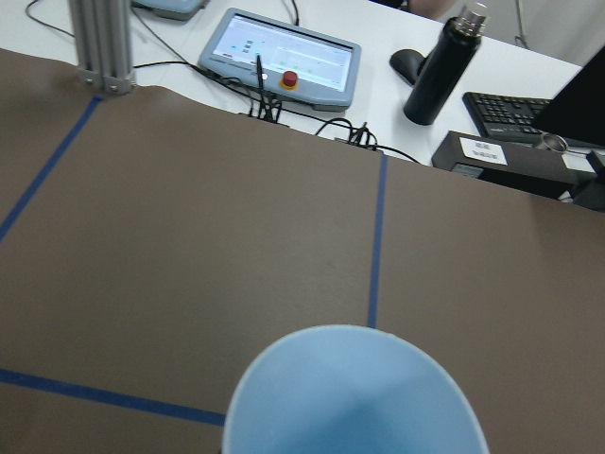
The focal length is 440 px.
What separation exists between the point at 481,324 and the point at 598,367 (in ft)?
0.483

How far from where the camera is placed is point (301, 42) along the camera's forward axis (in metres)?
0.895

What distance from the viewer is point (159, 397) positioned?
15.07 inches

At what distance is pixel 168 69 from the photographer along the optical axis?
2.635ft

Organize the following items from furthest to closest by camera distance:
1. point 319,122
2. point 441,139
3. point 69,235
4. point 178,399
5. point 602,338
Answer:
point 441,139 > point 319,122 > point 602,338 > point 69,235 > point 178,399

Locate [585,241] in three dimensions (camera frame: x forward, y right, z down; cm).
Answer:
(62.6, 40.7, 2.3)

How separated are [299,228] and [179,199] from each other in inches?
5.73

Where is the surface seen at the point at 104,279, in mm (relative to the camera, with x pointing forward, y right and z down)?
(435, -198, 54)

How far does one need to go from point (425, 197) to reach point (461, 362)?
0.759ft

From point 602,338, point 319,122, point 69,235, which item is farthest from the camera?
point 319,122

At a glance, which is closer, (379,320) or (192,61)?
(379,320)

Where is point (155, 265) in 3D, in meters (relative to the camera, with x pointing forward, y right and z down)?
(0.456, -0.154, 0.042)

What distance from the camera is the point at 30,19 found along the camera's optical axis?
0.800m

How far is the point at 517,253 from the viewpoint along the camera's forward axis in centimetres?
58.3

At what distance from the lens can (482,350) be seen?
1.587 feet

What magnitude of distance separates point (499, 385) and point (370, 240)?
0.693 ft

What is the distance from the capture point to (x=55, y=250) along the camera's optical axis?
1.447 ft

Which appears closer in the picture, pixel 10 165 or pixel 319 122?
pixel 10 165

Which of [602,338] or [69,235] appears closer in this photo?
[69,235]

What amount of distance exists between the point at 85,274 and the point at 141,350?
0.099 metres

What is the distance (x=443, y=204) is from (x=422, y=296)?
0.521 feet

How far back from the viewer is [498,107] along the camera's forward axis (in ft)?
3.084

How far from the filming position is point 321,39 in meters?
0.916
